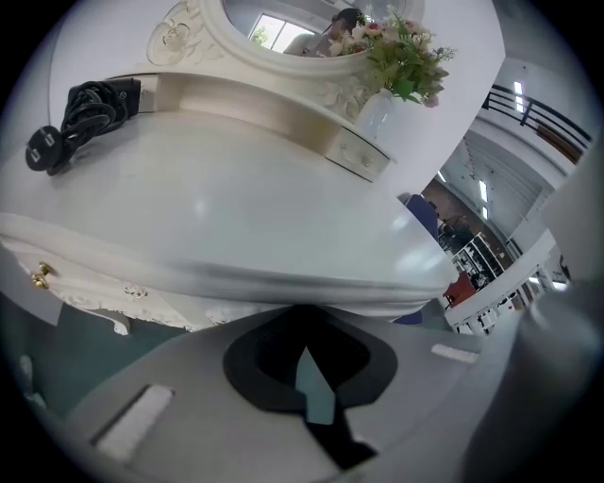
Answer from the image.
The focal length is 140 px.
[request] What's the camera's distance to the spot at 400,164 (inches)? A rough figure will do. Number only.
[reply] 19
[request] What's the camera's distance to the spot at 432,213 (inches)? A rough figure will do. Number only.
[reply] 25
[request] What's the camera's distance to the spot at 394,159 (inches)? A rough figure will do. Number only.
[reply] 12
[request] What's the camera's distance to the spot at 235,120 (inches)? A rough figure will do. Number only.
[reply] 11
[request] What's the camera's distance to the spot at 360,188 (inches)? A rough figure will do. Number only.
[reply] 10
